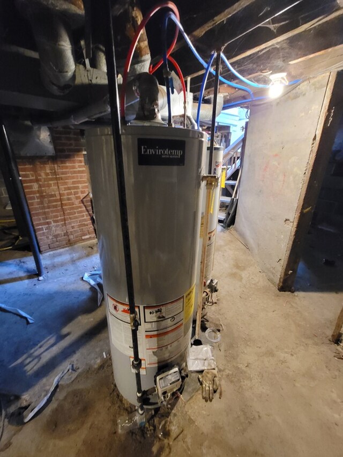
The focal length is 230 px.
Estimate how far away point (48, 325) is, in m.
1.986
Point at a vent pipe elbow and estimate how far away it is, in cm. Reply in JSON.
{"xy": [54, 52], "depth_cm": 110.4}
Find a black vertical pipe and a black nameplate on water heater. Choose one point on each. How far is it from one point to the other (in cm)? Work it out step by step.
Black vertical pipe: at (214, 113), depth ~ 127.3 cm
Black nameplate on water heater: at (161, 151), depth ~ 83.1 cm
Difference in the image plane ~ 45.1 cm
Depth difference = 127.3 - 83.1 = 44.2 cm
Straight-line distance = sqrt(difference in the image plane**2 + depth difference**2) = sqrt(45.1**2 + 44.2**2) = 63.1 cm
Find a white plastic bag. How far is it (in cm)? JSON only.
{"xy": [200, 358], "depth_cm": 158.3}
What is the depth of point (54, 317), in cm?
207.2
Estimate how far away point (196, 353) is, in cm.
161.7
